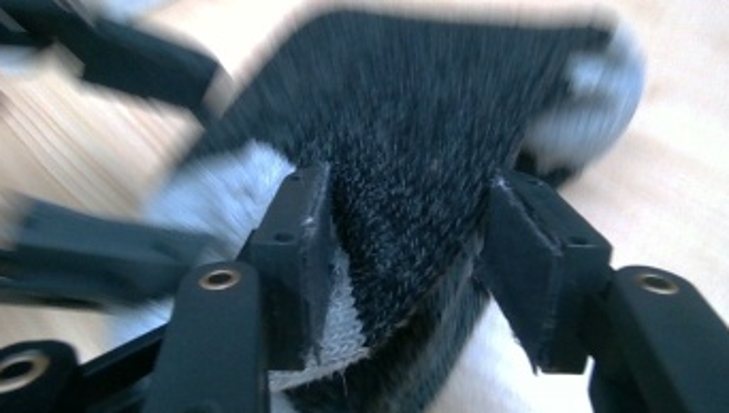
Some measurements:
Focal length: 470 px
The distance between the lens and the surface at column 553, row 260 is 71 millimetres.
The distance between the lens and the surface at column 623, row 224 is 181 millimetres.
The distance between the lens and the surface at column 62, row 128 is 219 millimetres.
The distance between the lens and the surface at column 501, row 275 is 92 millimetres.
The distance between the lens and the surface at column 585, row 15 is 247 millimetres.
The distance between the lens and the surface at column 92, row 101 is 227 millimetres.
